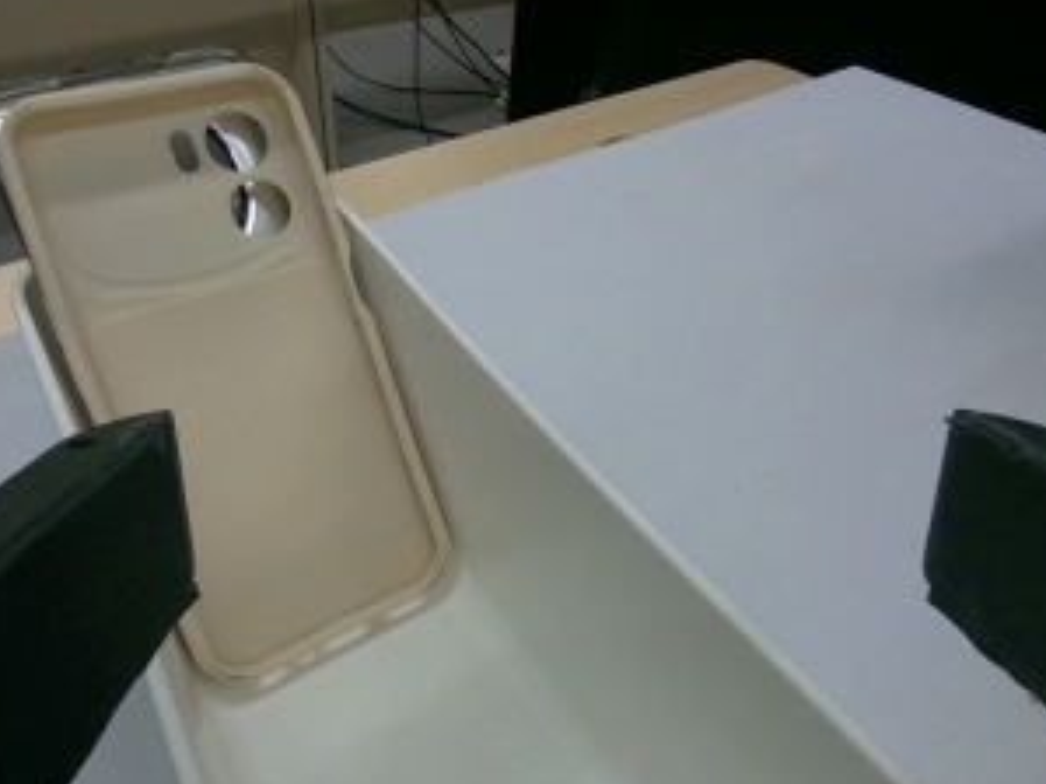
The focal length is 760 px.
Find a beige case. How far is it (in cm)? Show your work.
Location: (211, 320)
Edge pixels: (131, 83), (326, 652)
Span in the image = √((326 - 131)² + (652 - 83)²) = 601 px
True span ≈ 17.3 cm
Depth = focal length × true span / span in the image = 760 × 17.3 / 601 = 21.9 cm
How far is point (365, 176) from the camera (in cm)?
50.1
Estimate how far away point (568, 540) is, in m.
0.18
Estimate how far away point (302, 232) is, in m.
0.23
